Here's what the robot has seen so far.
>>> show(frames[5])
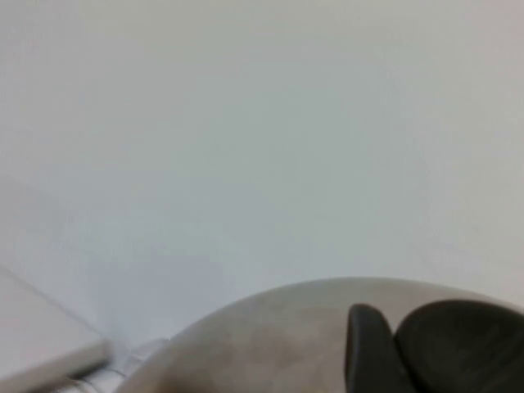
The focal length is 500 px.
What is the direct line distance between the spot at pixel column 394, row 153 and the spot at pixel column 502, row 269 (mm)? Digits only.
106

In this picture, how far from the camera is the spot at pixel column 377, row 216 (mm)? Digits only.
387

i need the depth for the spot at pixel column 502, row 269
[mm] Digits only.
326

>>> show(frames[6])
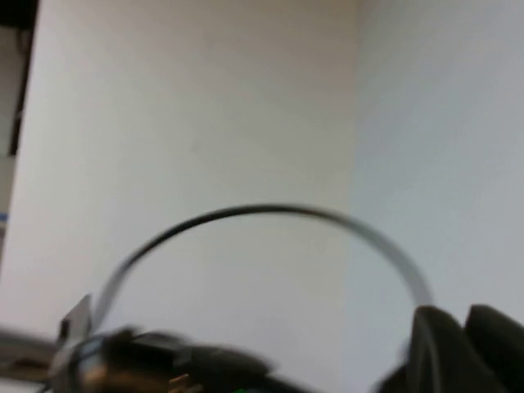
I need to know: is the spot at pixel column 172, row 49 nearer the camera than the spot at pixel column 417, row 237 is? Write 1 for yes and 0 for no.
0

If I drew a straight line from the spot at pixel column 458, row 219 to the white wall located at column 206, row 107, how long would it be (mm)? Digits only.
559

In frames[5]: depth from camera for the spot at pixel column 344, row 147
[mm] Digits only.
396

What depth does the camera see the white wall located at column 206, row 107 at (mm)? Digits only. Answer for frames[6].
1048

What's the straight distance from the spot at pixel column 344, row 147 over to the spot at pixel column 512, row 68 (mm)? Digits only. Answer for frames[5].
131

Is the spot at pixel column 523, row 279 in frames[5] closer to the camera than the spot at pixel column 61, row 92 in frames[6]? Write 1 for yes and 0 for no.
1

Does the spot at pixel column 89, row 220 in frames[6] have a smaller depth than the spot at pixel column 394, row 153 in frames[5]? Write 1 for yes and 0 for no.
0

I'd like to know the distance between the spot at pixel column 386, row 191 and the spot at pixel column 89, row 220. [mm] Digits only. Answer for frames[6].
584

